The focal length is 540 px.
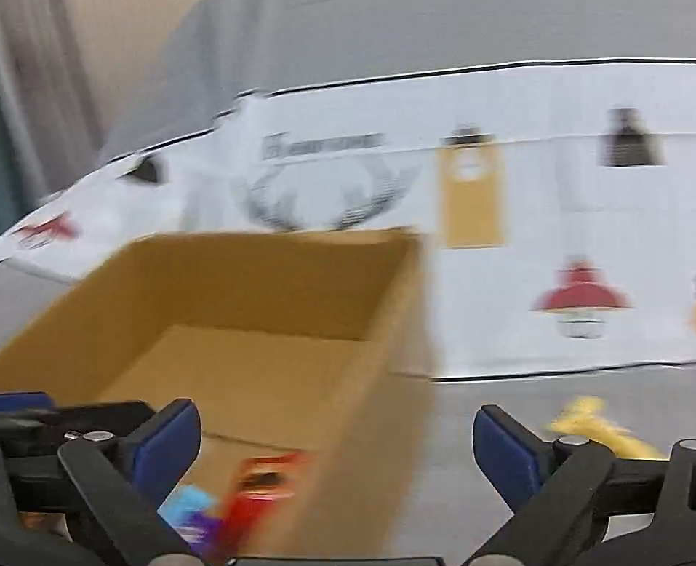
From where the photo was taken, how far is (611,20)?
49.9 cm

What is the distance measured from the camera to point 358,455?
10.08 inches

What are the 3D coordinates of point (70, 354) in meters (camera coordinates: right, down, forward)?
(-0.236, 0.061, 0.417)

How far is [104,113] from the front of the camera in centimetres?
106.2

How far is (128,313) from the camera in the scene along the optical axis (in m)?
0.486

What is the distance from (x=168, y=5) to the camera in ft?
2.911

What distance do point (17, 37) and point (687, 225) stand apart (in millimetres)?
1101

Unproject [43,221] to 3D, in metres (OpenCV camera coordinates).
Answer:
(-0.328, -0.067, 0.518)

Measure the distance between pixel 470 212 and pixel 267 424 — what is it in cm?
27.4

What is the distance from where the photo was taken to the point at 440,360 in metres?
0.466

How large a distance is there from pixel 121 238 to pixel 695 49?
2.135ft

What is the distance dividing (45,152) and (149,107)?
30.6 cm

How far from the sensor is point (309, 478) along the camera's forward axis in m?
0.215

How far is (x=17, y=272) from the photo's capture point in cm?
43.7

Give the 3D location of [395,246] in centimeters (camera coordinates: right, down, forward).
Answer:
(3.6, -2.7, 40.9)

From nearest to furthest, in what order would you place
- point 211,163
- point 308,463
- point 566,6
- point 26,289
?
point 308,463, point 26,289, point 566,6, point 211,163

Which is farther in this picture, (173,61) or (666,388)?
(173,61)

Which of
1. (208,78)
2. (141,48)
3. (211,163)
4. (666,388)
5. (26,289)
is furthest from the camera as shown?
(141,48)

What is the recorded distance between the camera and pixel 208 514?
0.320 m

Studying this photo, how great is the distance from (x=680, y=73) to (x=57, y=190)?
3.192 ft

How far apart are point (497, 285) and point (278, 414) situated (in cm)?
22.5

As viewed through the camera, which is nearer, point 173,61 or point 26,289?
point 26,289

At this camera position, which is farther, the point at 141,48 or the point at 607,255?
the point at 141,48
